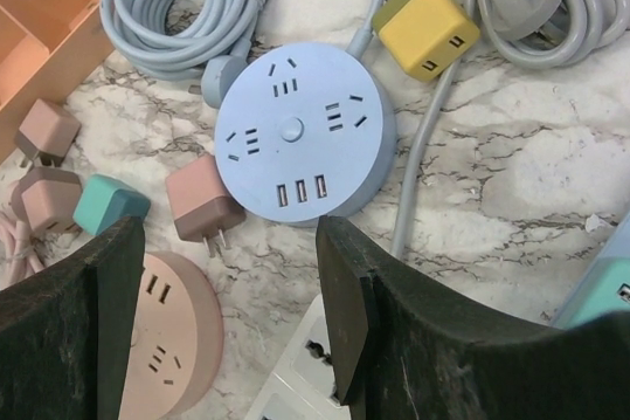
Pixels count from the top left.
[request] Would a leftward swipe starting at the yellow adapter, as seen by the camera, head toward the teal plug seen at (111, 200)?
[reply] yes
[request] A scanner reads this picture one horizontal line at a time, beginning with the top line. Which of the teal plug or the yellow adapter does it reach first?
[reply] the yellow adapter
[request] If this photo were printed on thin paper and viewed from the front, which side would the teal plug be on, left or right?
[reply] left
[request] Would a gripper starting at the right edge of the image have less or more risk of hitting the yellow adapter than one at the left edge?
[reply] more
